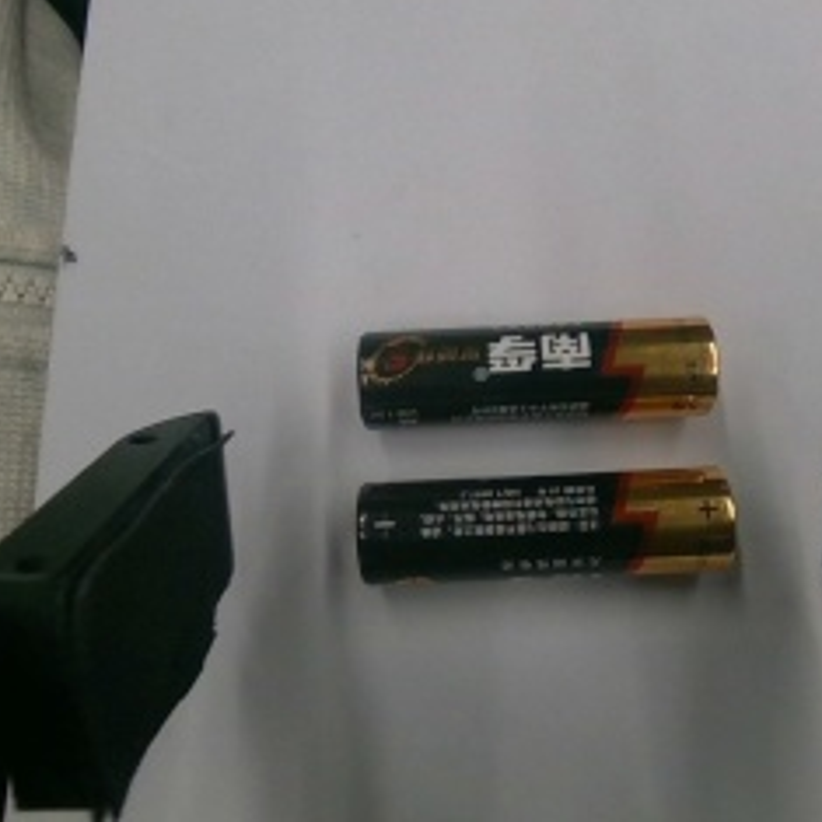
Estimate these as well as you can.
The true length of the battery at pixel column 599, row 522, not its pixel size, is 4.8 centimetres.
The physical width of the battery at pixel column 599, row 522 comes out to 1.3 centimetres.
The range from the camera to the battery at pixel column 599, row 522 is 9.7 centimetres.
